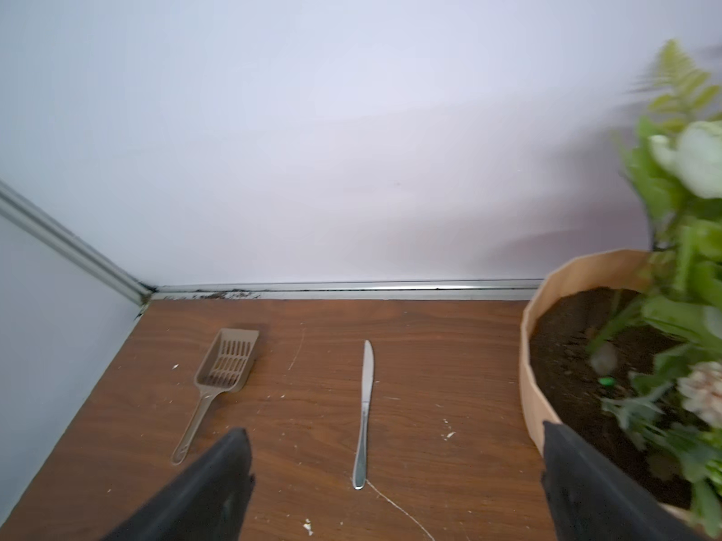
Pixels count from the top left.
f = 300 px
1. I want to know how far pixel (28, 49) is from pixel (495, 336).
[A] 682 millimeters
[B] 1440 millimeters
A
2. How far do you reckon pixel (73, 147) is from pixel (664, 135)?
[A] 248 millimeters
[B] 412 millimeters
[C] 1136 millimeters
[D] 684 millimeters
D
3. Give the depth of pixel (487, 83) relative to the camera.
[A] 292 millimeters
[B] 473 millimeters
A
